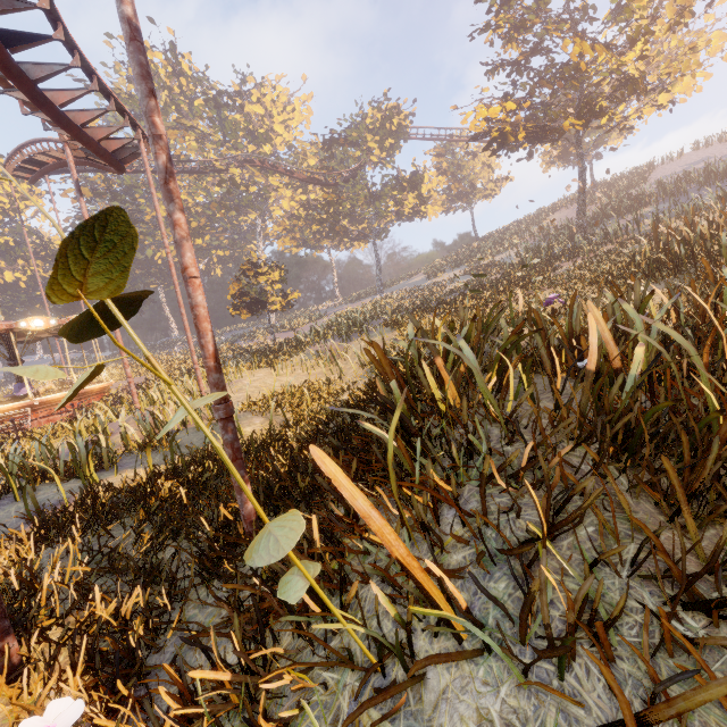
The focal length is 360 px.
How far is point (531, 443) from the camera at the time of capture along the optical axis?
2.11 m

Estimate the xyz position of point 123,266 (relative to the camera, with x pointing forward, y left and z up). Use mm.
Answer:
(939, 621, 251)

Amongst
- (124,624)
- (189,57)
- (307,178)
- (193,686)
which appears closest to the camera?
(193,686)

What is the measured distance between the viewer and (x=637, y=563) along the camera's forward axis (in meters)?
1.56

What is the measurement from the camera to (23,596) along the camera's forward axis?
3830 millimetres

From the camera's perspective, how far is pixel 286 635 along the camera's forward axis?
7.59ft

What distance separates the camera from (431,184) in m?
41.5

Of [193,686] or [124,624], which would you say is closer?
[193,686]

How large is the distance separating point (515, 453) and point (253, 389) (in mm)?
12608

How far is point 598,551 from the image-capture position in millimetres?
1626

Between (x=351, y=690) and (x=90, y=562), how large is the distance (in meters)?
4.57

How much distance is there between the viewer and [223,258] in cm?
6775

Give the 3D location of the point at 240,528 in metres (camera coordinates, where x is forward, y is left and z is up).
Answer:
(4.25, 1.44, -1.93)

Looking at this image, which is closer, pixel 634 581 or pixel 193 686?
pixel 634 581

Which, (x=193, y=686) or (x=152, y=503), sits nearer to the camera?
(x=193, y=686)

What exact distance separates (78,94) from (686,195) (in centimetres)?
3155

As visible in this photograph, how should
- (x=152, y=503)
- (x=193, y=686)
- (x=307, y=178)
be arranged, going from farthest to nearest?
(x=307, y=178) > (x=152, y=503) > (x=193, y=686)

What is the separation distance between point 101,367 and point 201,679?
261cm

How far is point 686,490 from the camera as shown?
76.2 inches

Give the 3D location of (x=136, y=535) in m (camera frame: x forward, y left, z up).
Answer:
(5.08, 3.17, -2.41)

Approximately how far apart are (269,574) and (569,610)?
2.48 meters

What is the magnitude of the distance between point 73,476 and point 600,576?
10.0 meters

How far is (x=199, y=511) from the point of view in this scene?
18.0ft
